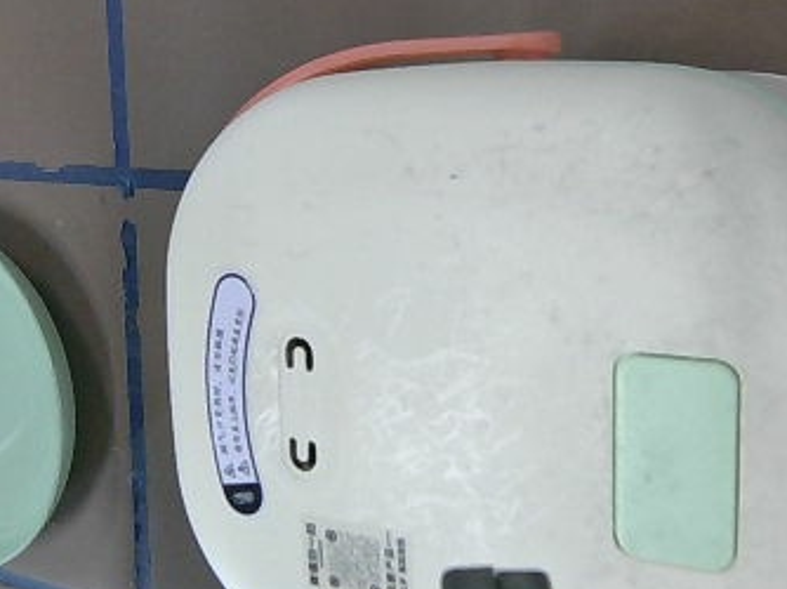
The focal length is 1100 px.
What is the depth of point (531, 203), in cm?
23.2
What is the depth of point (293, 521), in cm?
27.4
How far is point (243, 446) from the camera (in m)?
0.28
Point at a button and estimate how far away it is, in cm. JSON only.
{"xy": [675, 401], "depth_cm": 22.2}
